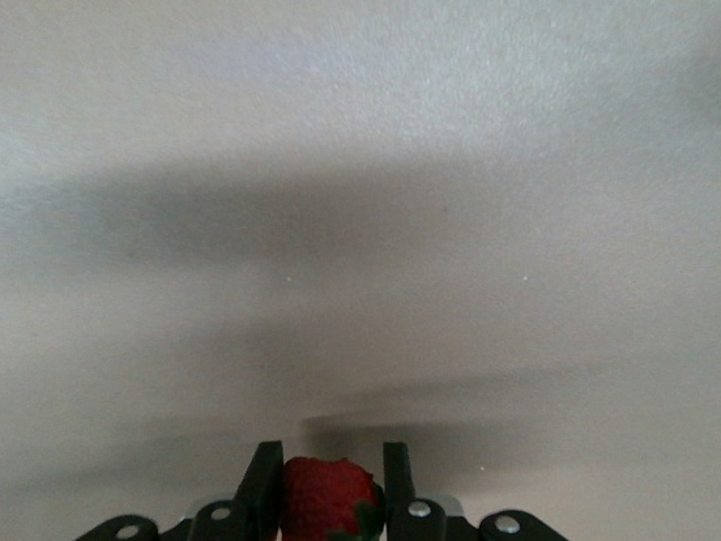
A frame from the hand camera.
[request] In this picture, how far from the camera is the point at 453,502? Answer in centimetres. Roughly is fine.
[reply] 17
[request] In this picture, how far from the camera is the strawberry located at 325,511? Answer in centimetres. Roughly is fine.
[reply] 13
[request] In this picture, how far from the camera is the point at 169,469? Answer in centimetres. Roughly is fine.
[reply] 17
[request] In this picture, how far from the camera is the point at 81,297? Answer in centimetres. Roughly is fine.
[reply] 15
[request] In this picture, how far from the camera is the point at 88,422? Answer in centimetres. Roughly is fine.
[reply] 17
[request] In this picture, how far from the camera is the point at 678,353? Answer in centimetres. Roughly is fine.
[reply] 15
